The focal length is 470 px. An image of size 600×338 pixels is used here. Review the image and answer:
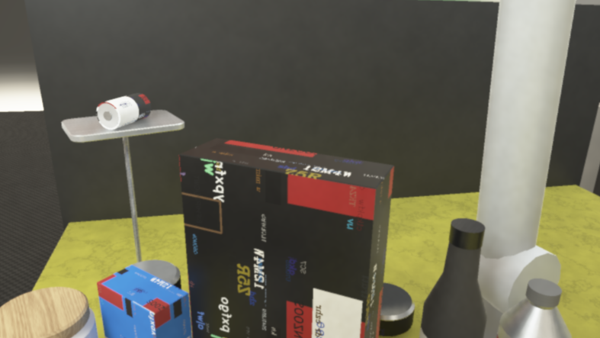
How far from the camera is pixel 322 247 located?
0.353m

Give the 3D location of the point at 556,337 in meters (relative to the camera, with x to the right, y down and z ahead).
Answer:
(0.245, 0.161, 0.440)

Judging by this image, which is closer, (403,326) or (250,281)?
(250,281)

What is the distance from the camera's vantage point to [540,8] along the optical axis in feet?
1.379

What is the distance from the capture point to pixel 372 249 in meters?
0.341

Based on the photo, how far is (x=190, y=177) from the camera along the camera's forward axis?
15.17 inches

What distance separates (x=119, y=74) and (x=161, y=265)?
42.7 cm

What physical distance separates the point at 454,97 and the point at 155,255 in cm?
68.8

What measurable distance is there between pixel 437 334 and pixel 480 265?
131mm

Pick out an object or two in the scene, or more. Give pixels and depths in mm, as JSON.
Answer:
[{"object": "battery", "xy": [123, 111], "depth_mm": 558}, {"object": "jar", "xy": [44, 329], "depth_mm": 406}, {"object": "bottle", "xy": [456, 301], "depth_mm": 428}]

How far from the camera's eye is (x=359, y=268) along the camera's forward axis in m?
0.345

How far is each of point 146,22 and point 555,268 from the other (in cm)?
73.9

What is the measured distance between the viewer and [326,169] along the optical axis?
354 mm

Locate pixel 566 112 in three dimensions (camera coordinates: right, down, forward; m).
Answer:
(0.624, -0.132, 1.083)

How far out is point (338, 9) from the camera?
2.936 feet

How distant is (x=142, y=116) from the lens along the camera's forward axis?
0.597m

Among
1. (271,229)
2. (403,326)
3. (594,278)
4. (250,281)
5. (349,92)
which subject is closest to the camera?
(271,229)

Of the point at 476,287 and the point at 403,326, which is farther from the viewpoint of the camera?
the point at 403,326
